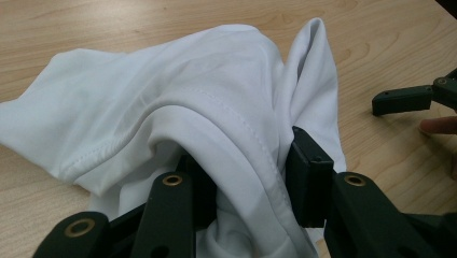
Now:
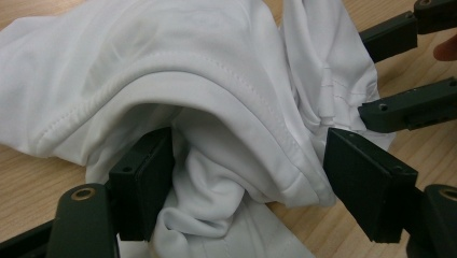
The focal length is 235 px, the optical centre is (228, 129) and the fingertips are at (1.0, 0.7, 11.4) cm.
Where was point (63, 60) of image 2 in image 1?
[109, 103]
